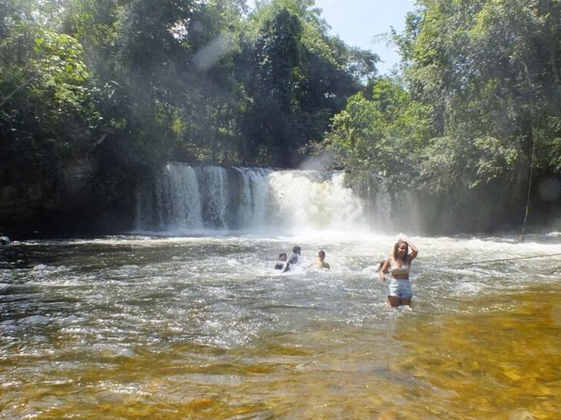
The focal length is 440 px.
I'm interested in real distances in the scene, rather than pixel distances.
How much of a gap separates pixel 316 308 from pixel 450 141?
16.4m

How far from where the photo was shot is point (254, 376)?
405cm

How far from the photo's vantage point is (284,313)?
653 centimetres

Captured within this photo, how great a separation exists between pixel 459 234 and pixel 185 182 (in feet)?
47.0

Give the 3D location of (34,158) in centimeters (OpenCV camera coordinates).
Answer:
(-970, -201, 1739)

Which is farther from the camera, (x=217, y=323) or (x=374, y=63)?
(x=374, y=63)

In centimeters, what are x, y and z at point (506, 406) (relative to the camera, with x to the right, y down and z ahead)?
(177, 155, 346)

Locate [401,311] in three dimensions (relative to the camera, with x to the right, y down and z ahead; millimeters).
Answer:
(1781, 1511, 6545)

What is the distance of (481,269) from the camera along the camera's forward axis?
10.8m

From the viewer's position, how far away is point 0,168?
57.9 feet

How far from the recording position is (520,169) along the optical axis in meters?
20.3

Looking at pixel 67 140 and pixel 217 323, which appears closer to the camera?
pixel 217 323

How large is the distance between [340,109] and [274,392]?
142ft

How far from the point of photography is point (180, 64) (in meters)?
27.2

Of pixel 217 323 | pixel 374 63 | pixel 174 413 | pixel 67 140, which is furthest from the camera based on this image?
pixel 374 63

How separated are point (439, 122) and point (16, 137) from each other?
1933 cm

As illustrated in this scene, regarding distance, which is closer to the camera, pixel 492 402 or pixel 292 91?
pixel 492 402

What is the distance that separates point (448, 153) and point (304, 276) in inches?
541

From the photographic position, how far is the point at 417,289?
8424mm

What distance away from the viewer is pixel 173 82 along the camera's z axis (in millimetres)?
26945

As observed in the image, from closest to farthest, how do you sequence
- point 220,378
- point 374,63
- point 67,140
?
point 220,378, point 67,140, point 374,63

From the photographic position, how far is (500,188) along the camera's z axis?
837 inches

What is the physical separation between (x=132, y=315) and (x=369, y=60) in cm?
5242
